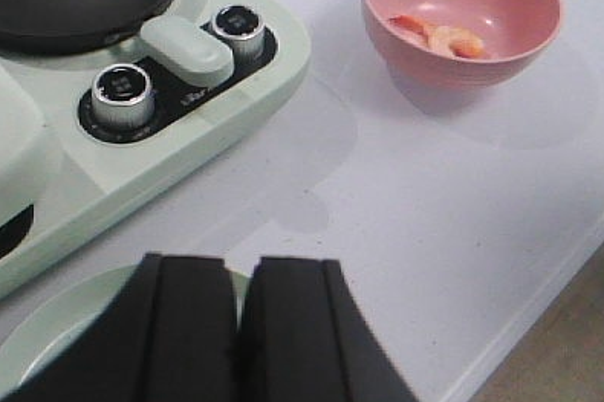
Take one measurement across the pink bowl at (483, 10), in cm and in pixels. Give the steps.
True size ≈ 13.6 cm
Endpoints: (363, 10), (560, 10)
Size in the image = 560 - 363 = 197 px
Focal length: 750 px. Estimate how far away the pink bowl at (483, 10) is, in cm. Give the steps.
Distance from the camera = focal length * true size / size in the image = 750 * 13.6 / 197 = 51.8 cm
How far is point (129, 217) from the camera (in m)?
0.449
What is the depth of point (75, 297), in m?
0.394
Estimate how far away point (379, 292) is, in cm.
42.6
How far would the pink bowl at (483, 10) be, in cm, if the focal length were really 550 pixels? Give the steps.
Distance from the camera = focal length * true size / size in the image = 550 * 13.6 / 197 = 38.0 cm
